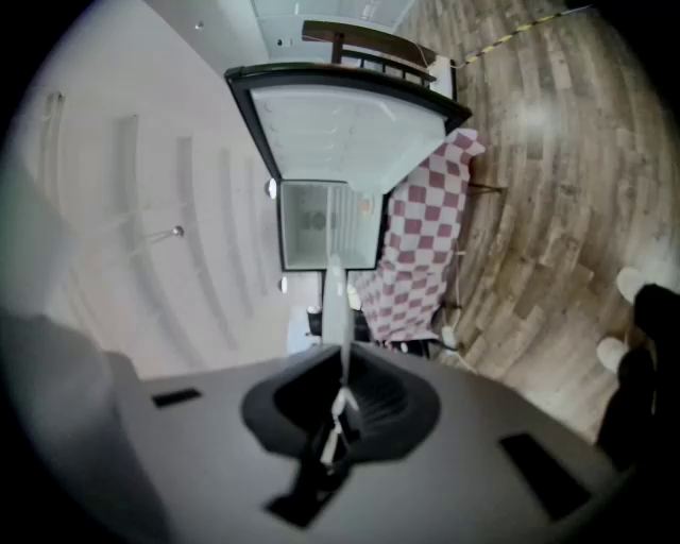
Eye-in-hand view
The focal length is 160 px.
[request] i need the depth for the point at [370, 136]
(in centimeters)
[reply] Looks like 31 centimeters.
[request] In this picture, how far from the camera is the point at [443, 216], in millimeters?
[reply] About 600 millimeters from the camera.
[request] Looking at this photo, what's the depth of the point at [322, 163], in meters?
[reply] 0.43 meters from the camera.
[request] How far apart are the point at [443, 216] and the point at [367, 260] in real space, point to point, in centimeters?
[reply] I'd say 40 centimeters.
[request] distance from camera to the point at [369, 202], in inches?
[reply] It's about 29 inches away.
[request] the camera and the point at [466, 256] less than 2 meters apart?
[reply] Yes
